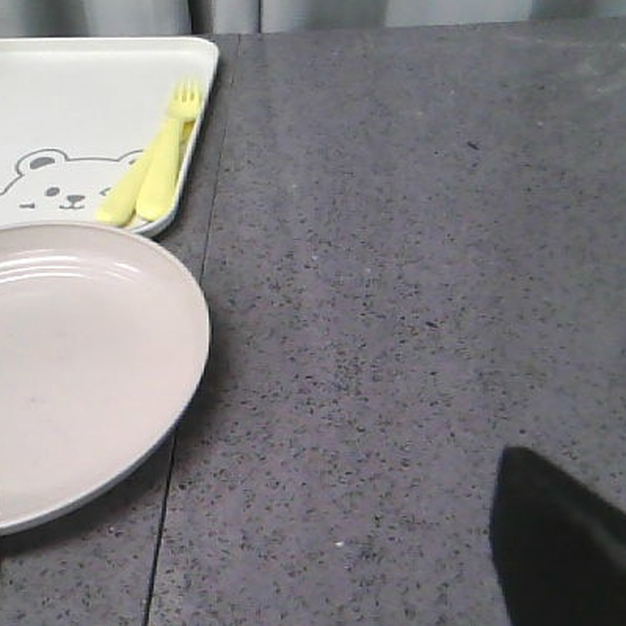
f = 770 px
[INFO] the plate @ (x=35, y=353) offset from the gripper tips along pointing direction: 26.6 cm.
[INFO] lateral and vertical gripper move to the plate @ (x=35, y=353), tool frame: 11.0 cm left; 9.3 cm down.
